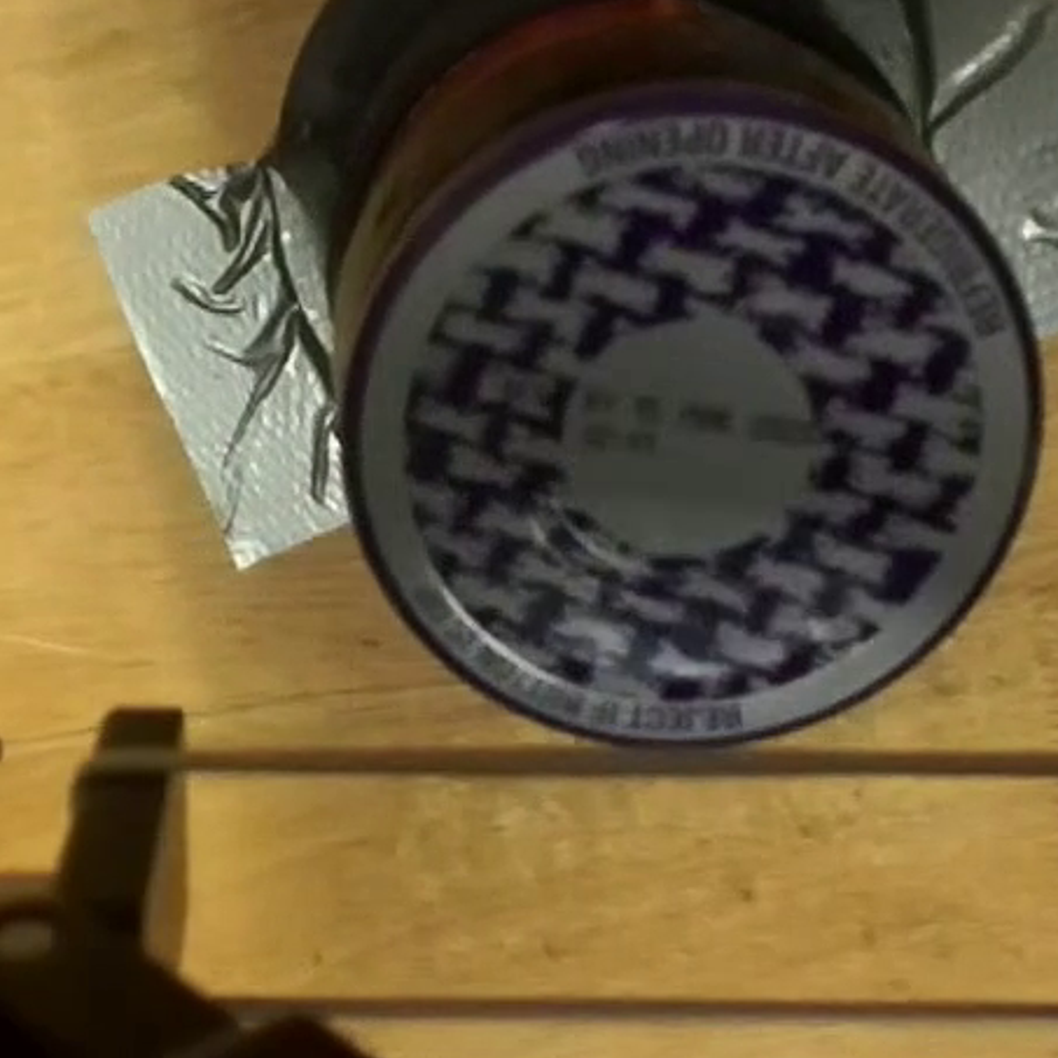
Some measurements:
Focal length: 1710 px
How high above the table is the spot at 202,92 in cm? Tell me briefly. Measured up from the table, the spot at 202,92 is at 0.0cm.
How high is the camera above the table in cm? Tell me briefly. The lens's height over the table is 28.7cm.
